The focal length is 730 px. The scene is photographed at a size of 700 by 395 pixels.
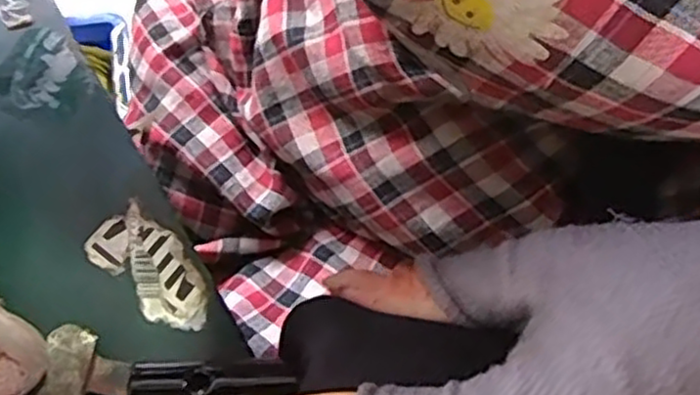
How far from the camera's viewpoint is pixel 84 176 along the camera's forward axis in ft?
0.718

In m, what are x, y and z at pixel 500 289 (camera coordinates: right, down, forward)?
(0.037, 0.023, 0.184)

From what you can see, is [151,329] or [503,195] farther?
[503,195]

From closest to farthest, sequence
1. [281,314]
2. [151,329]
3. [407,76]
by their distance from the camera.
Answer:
1. [151,329]
2. [407,76]
3. [281,314]

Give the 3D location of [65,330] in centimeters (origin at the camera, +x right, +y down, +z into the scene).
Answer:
(-7.5, 3.5, 18.7)

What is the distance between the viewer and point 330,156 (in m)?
0.328

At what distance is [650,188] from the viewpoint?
0.312m

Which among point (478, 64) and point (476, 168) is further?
point (476, 168)

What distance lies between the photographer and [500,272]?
0.187 metres

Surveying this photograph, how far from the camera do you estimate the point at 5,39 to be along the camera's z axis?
0.770 ft

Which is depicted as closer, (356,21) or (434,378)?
(434,378)

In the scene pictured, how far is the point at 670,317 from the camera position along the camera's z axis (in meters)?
0.164

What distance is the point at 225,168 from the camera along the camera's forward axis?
1.178 ft

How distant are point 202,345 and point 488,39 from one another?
0.377 feet

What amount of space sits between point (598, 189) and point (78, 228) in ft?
0.690

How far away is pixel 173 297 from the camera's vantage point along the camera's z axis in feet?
0.679

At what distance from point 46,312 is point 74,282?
0.45 inches

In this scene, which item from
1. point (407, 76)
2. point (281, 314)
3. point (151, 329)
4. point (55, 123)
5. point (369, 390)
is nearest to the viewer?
point (369, 390)

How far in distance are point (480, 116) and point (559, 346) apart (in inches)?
5.95

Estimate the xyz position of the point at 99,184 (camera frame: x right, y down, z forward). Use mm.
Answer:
(-77, -4, 218)

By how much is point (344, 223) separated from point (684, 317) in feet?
0.705

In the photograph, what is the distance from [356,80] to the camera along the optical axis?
30.4cm

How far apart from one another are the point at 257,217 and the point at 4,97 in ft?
0.497
